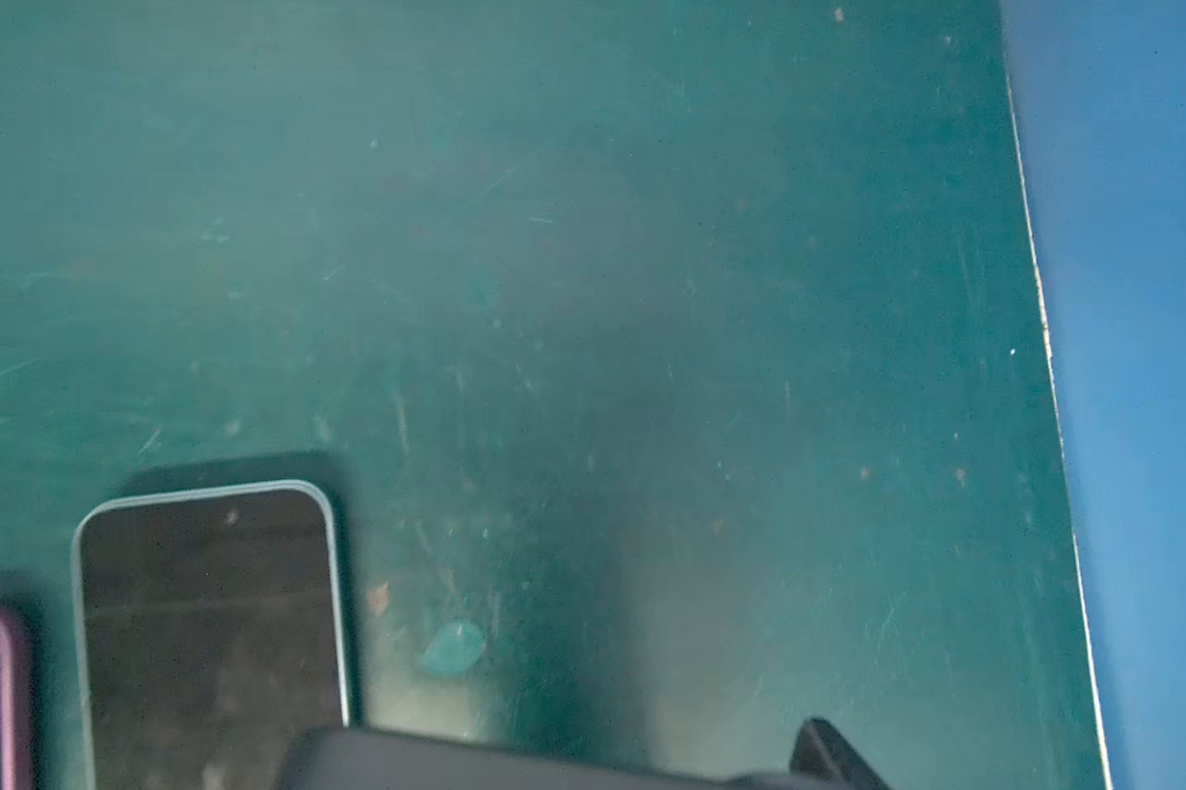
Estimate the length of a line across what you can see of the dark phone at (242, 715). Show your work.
Physical size ≈ 7.2 cm
Endpoints: (91, 726), (348, 709)
Apparent size = √((348 − 91)² + (726 − 709)²) = 258 px
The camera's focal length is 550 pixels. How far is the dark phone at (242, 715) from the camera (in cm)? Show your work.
Distance from the camera = focal length × physical size ÷ apparent size = 550 × 7.2 ÷ 258 = 15.3 cm
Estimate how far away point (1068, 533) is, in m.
0.21
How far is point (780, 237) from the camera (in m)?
0.20
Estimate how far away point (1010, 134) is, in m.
0.22
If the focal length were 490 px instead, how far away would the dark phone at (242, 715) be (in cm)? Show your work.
Distance from the camera = focal length × physical size ÷ apparent size = 490 × 7.2 ÷ 258 = 13.7 cm
